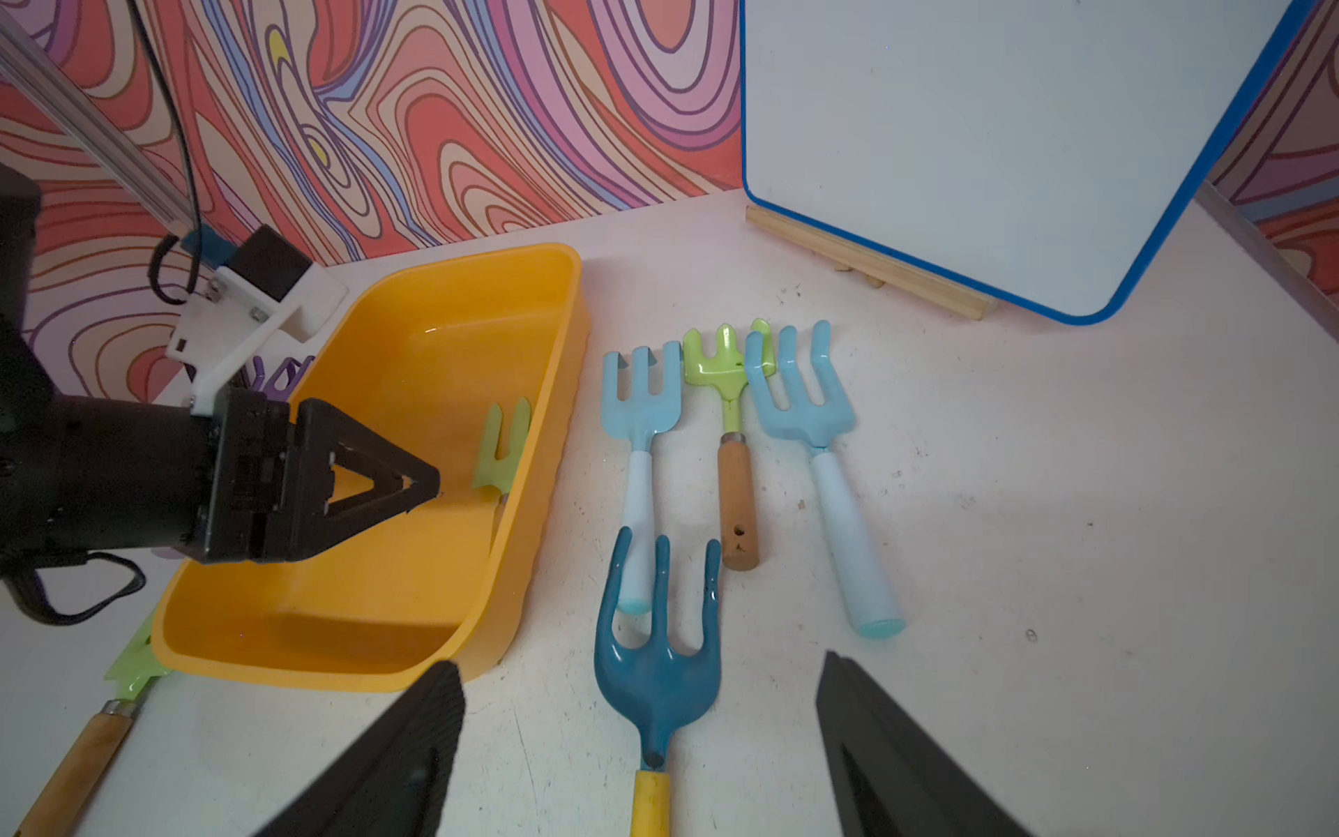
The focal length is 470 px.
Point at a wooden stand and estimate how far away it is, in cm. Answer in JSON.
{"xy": [853, 257], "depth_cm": 37.4}
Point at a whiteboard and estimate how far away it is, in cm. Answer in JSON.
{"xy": [1001, 141], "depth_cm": 26.7}
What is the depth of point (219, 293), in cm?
22.4
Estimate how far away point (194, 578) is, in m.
0.329
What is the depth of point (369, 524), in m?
0.244
